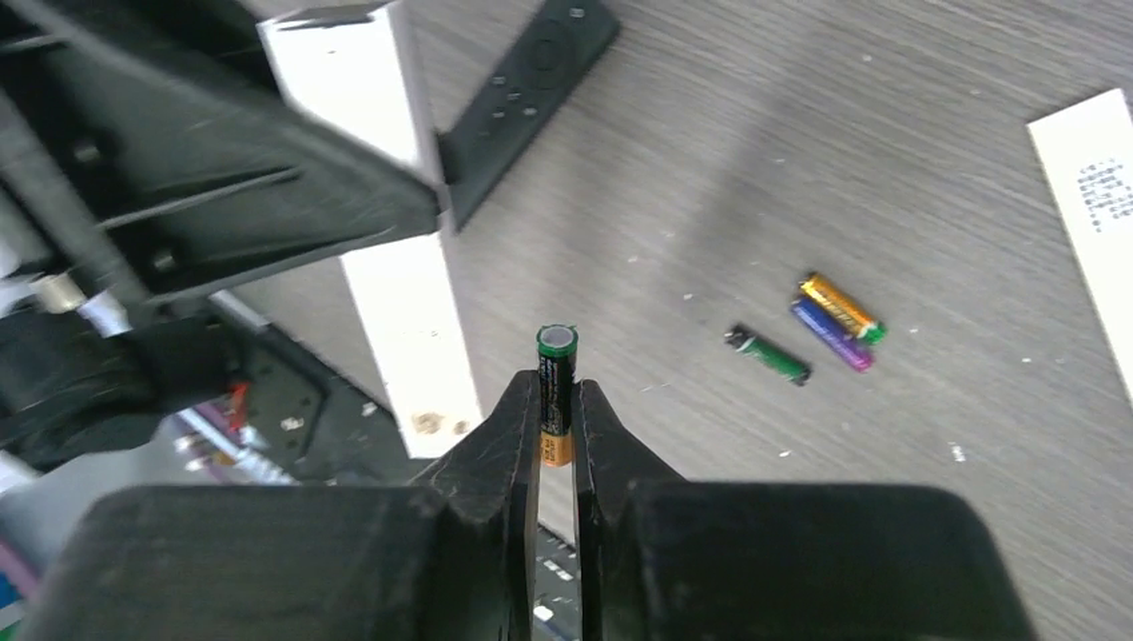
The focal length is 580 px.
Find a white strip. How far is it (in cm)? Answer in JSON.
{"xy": [1084, 136], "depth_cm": 22.3}
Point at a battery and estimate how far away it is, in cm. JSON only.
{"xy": [752, 346], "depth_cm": 28.4}
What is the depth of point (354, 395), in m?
0.40
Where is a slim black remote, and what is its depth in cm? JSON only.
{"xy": [564, 40], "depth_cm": 28.1}
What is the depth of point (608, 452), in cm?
9.1
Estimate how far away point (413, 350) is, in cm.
19.2
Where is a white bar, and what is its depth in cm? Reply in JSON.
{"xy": [344, 63], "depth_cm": 14.0}
